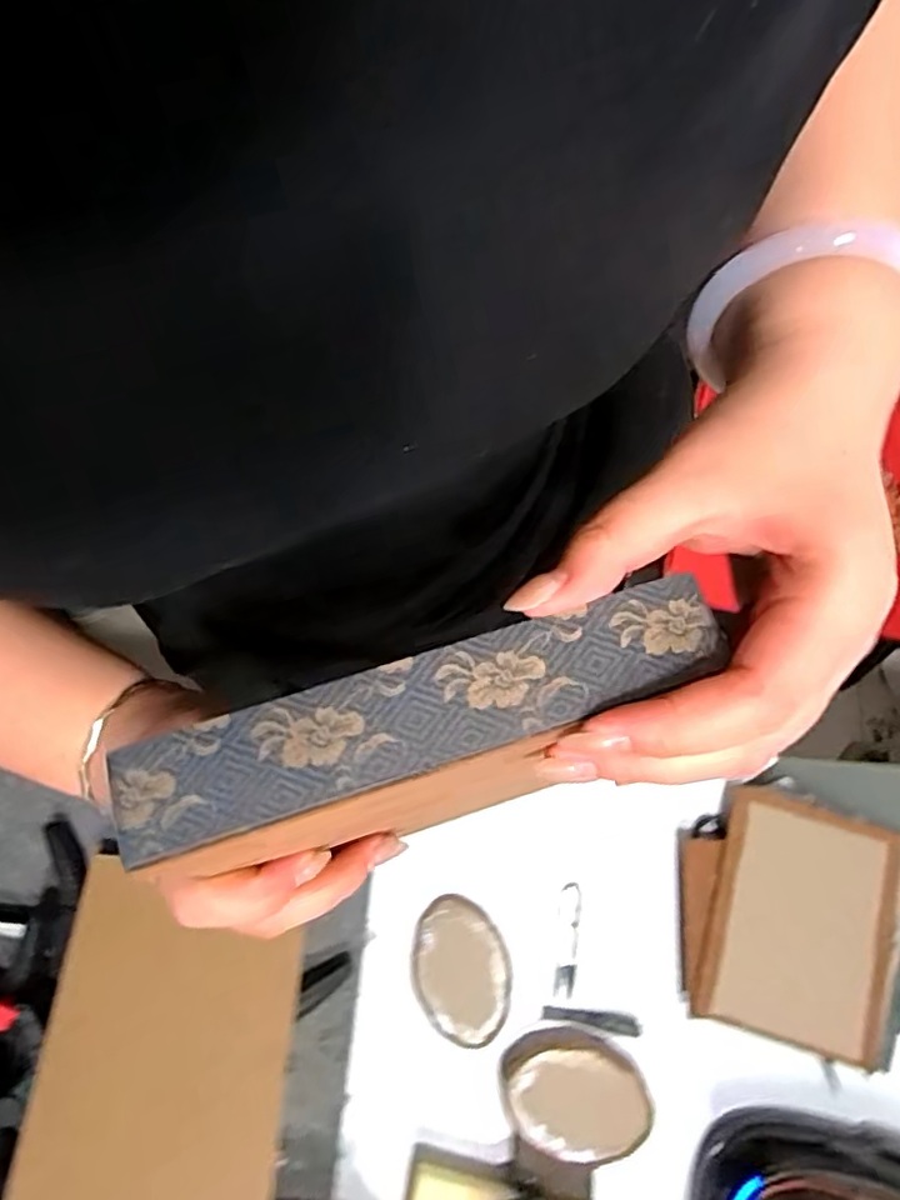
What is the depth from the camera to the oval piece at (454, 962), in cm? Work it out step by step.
Edge pixels: (462, 896), (462, 1048)
True size across the line of sight ≈ 14.4 cm
Size in the image = 1048 - 896 = 152 px
Focal length ≈ 720 px
Distance from the camera = focal length × true size / size in the image = 720 × 14.4 / 152 = 68.2 cm
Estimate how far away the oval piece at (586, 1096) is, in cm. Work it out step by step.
Edge pixels: (501, 1096), (650, 1096)
True size across the line of sight ≈ 13.3 cm
Size in the image = 650 - 501 = 149 px
Distance from the camera = focal length × true size / size in the image = 720 × 13.3 / 149 = 64.3 cm
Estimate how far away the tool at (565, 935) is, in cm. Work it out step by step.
Edge pixels: (571, 882), (563, 1002)
True size across the line of sight ≈ 11.4 cm
Size in the image = √((571 - 563)² + (1002 - 882)²) = 120 px
Distance from the camera = focal length × true size / size in the image = 720 × 11.4 / 120 = 68.4 cm
